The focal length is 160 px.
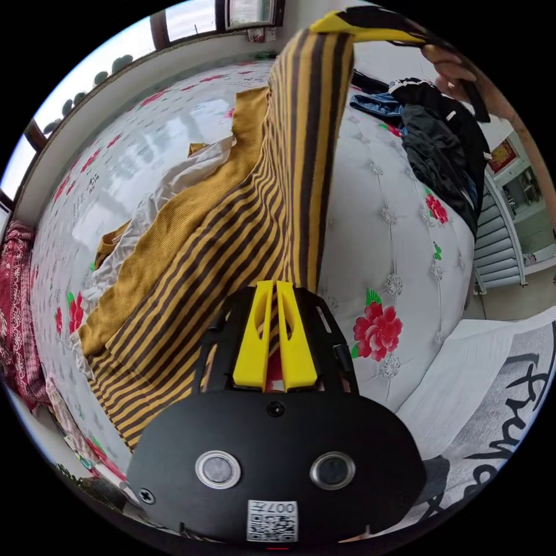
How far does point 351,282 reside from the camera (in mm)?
194

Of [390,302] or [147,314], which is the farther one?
[390,302]

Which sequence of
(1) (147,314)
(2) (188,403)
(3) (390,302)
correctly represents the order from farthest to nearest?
(3) (390,302) > (1) (147,314) > (2) (188,403)

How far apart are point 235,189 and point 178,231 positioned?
0.274ft

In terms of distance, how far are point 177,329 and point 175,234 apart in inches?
4.05

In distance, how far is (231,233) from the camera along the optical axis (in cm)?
16.6

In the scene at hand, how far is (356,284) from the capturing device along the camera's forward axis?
0.636 feet

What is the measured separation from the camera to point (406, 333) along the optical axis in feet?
0.608

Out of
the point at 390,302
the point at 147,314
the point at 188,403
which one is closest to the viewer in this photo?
the point at 188,403

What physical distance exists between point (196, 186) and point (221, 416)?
22.4 centimetres

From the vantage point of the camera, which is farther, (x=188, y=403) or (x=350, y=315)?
(x=350, y=315)

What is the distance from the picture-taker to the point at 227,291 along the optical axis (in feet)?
0.554

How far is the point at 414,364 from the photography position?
0.176 m

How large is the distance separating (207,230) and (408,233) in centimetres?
29.7

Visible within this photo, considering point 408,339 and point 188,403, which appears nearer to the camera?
point 188,403

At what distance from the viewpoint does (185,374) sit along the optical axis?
149 millimetres

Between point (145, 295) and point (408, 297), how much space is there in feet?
1.133

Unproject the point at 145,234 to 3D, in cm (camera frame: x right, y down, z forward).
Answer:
(-15.8, -5.4, 14.5)

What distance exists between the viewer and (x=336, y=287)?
0.629ft

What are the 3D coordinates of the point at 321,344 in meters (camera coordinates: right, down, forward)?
(0.020, 0.031, 0.075)

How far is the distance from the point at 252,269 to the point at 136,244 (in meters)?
0.144

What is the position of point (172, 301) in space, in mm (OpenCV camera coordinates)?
(-112, 20, 145)

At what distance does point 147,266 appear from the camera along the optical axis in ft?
0.487
